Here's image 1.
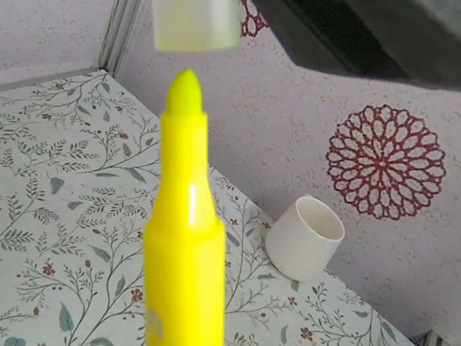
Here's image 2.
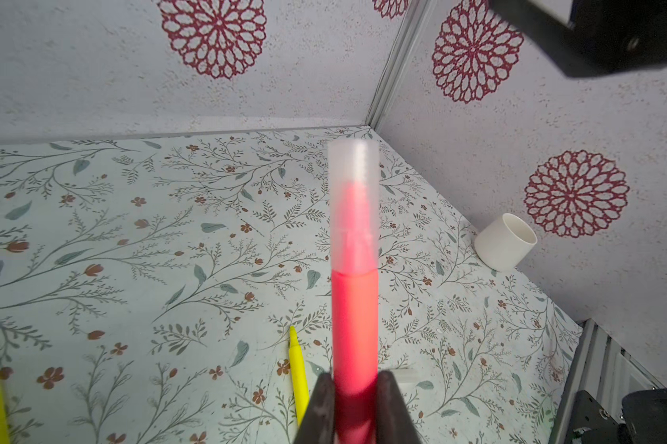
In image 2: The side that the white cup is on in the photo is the right.
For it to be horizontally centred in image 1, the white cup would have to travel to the left.
